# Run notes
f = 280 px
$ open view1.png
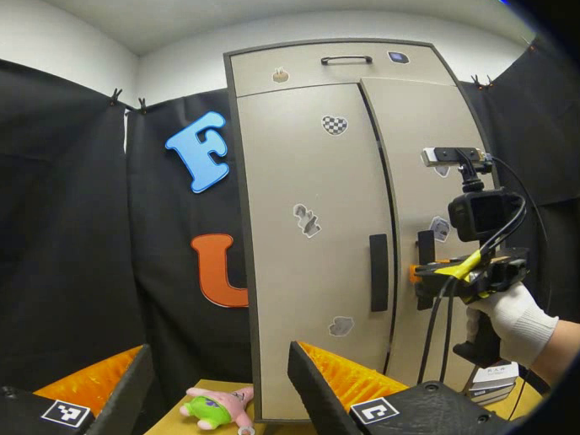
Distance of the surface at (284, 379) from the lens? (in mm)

447 millimeters.

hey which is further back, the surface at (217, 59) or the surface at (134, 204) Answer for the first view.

The surface at (217, 59).

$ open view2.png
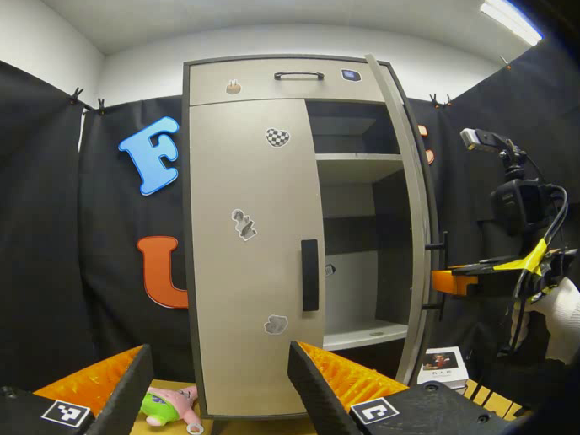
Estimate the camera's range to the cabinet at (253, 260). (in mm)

479 millimeters.

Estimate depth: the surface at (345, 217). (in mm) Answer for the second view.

812 millimeters.

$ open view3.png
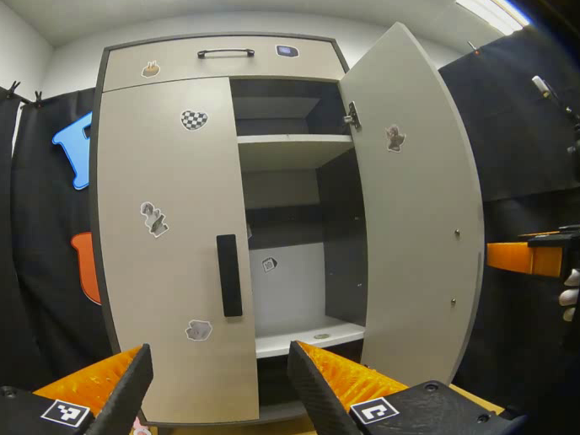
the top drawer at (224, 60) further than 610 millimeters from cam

Nope.

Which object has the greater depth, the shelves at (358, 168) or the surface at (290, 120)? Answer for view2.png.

The shelves at (358, 168).

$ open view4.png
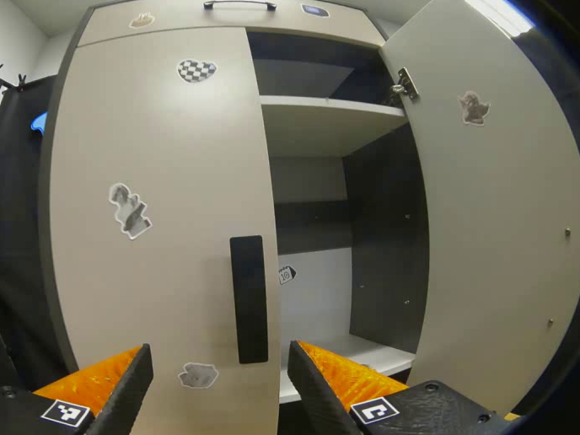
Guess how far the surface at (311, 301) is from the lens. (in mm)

596 millimeters.

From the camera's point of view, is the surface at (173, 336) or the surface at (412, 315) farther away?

The surface at (412, 315).

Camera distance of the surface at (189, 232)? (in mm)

249 millimeters.

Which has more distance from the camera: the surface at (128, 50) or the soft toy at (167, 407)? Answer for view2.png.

The surface at (128, 50).

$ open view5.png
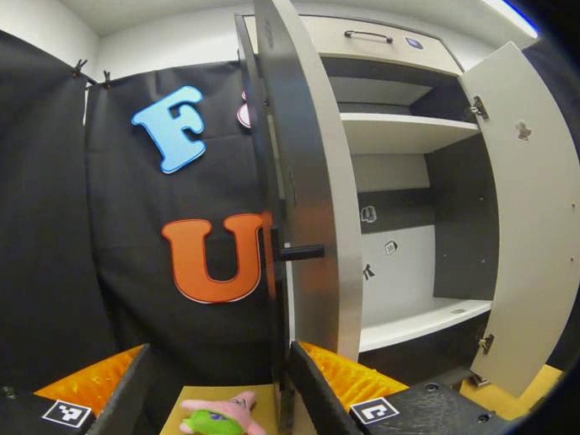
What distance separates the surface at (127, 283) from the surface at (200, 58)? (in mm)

1106 millimeters.

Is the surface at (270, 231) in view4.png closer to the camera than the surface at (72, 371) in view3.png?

Yep.

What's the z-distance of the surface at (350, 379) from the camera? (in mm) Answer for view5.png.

101 millimeters.

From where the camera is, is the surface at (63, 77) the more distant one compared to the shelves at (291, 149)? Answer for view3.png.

Yep.

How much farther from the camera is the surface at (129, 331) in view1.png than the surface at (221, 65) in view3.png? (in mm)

321 millimeters.

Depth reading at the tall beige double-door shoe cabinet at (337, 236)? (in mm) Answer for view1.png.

452 millimeters.

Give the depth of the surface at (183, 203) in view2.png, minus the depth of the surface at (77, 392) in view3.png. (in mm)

410 millimeters.

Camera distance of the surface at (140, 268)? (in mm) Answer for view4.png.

231 millimeters.

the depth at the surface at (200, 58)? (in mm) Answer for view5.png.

970 millimeters.

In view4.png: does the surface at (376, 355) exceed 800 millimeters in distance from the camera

Nope.

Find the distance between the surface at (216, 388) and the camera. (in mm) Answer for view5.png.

749 millimeters.

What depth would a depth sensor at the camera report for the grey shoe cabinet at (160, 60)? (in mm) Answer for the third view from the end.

410 millimeters.

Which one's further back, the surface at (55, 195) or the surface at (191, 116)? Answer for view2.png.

The surface at (55, 195).

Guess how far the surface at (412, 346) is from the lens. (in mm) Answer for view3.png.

349 millimeters.

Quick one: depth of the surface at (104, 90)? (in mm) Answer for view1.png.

1167 millimeters.

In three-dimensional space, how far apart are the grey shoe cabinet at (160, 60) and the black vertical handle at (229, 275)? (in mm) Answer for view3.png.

488 millimeters.

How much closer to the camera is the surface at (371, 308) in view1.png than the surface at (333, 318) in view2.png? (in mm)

373 millimeters.

